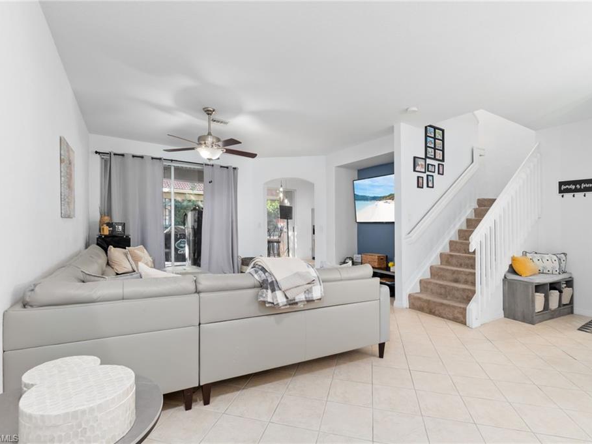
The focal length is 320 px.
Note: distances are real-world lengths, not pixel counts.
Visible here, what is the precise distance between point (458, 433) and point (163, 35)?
10.7 feet

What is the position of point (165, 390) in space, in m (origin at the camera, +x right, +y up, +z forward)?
(-0.77, -1.00, 1.90)

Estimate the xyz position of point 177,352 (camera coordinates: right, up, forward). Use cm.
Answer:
(-72, -79, 194)

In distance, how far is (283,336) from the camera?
2276 millimetres

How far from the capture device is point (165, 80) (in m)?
3.14

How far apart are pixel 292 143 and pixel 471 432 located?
475 centimetres

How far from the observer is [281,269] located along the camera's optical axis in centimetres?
226

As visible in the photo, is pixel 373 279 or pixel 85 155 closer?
pixel 373 279

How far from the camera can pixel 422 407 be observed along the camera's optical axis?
201cm

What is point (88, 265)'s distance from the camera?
2.78 metres

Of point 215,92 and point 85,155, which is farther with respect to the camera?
point 85,155

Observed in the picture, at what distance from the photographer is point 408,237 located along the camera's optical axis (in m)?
4.45

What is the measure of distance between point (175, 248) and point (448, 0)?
545cm

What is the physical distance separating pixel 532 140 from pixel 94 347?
6771mm

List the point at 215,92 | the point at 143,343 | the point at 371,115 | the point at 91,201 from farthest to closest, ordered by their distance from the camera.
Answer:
1. the point at 91,201
2. the point at 371,115
3. the point at 215,92
4. the point at 143,343

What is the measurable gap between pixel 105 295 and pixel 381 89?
309 cm

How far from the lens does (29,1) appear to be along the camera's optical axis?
1851 millimetres

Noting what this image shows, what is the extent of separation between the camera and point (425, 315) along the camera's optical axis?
4035 mm

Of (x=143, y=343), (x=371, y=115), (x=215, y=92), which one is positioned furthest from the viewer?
(x=371, y=115)

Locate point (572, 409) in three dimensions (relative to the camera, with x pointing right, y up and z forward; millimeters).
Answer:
(1753, -1191, 1945)

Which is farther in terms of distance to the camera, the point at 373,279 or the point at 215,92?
the point at 215,92

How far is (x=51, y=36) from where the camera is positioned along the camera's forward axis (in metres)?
2.39

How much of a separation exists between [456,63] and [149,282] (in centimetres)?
301
